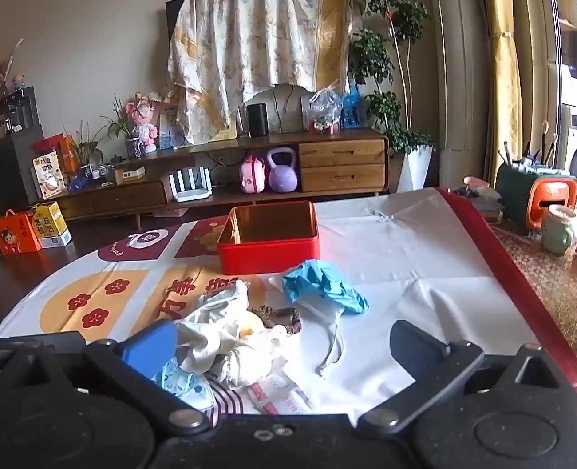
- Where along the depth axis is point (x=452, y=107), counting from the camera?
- Approximately 5.5 ft.
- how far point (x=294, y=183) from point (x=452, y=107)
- Approximately 3.5 ft.
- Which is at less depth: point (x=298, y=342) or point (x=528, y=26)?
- Point (x=298, y=342).
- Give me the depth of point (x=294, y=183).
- Approximately 6.3 ft.
